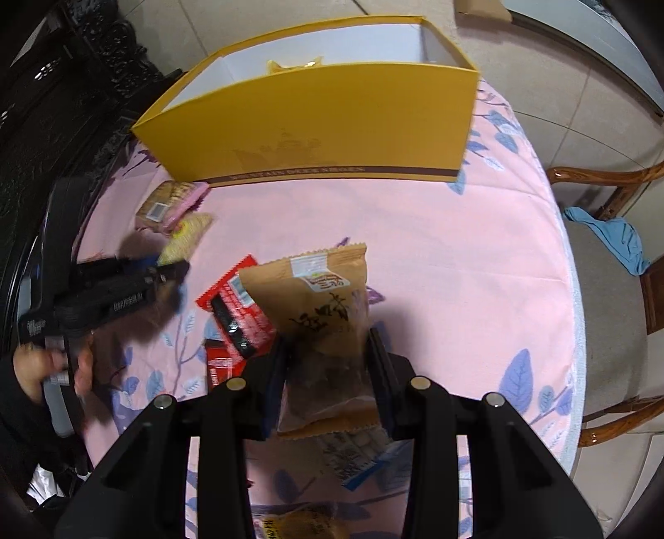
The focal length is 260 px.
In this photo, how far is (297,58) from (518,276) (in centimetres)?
39.8

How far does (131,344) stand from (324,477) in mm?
233

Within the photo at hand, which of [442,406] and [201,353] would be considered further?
[201,353]

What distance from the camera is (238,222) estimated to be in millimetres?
239

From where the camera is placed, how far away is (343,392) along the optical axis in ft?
0.342

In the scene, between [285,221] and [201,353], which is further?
[285,221]

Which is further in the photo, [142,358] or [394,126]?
[142,358]

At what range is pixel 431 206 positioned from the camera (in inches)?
8.04

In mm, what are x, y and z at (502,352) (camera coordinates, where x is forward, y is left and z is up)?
(146, -124, -58)

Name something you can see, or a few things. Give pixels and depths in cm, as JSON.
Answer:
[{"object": "brown pouch", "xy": [315, 307], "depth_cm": 9.2}]

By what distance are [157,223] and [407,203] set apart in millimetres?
255

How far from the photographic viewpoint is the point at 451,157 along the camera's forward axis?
0.184 meters

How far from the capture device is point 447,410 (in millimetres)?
60

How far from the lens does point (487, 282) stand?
0.554ft

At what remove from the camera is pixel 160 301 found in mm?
212

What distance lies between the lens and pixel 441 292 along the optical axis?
17.4 cm

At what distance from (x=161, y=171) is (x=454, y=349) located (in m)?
0.450

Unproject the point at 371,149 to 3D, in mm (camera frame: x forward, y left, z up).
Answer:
(195, -36, 102)
